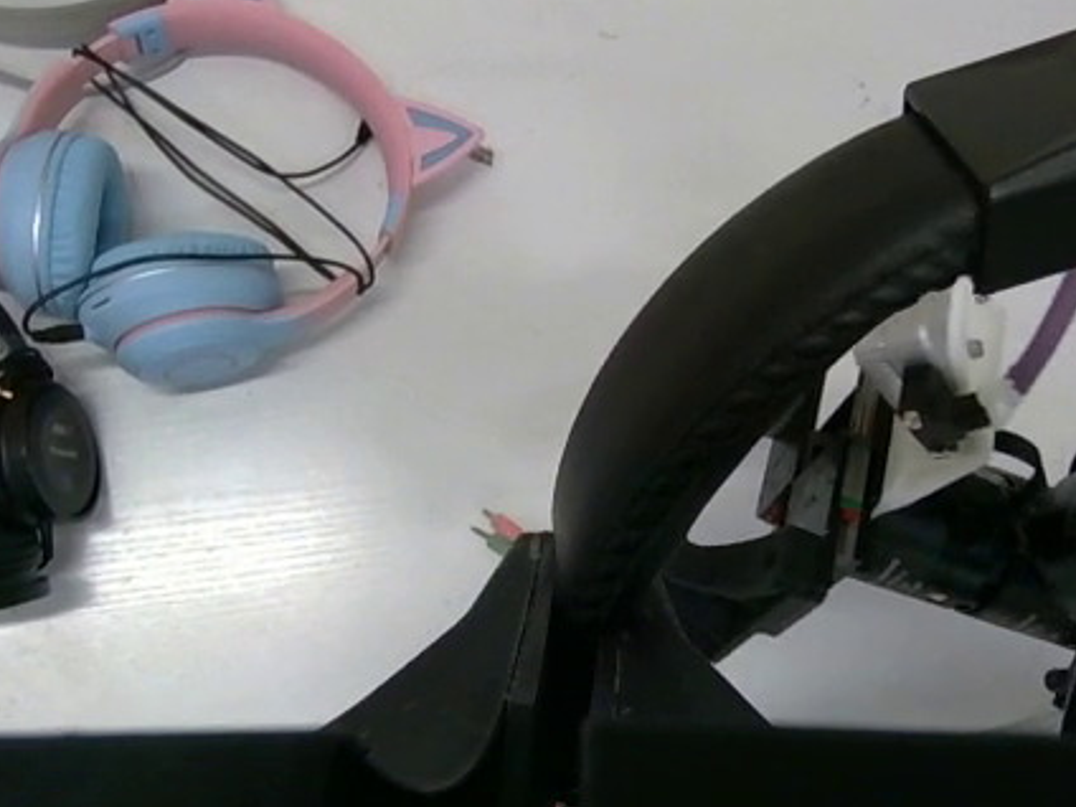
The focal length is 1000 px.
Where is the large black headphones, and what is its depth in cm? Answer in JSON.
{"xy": [16, 435], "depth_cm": 42.0}
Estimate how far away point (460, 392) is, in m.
0.540
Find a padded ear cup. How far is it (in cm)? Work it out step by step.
Pixel: (46, 194)
Endpoints: (12, 140), (78, 280)
Size in the image = √((78 − 12)² + (280 − 140)²) = 155 px
True size ≈ 6.8 cm
Depth = focal length × true size / size in the image = 1000 × 6.8 / 155 = 43.9 cm
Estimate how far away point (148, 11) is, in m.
0.487
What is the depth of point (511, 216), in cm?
56.1
